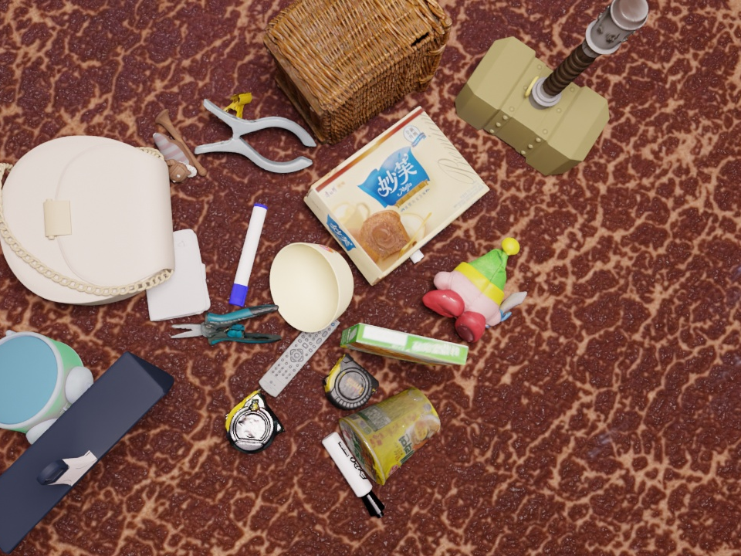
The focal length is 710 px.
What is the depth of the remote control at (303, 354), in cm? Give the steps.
Opposite edges: (334, 320), (270, 395)
Actual size parallel to the image plane ≈ 13.4 cm
Apparent size = √((334 − 270)² + (395 − 320)²) = 99 px
Depth = focal length × actual size ÷ apparent size = 710 × 13.4 ÷ 99 = 96.1 cm
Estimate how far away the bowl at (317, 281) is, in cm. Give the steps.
Opposite edges: (311, 243), (311, 332)
Actual size parallel to the image plane ≈ 11.8 cm
Apparent size = 332 − 243 = 89 px
Depth = focal length × actual size ÷ apparent size = 710 × 11.8 ÷ 89 = 94.1 cm
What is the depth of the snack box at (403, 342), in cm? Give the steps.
Opposite edges: (341, 333), (466, 359)
Actual size parallel to the image plane ≈ 16.1 cm
Apparent size = √((466 − 341)² + (359 − 333)²) = 128 px
Depth = focal length × actual size ÷ apparent size = 710 × 16.1 ÷ 128 = 89.3 cm
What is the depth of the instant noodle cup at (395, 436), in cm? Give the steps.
Opposite edges: (354, 457), (431, 403)
Actual size parallel to the image plane ≈ 12.3 cm
Apparent size = √((431 − 354)² + (457 − 403)²) = 94 px
Depth = focal length × actual size ÷ apparent size = 710 × 12.3 ÷ 94 = 92.9 cm
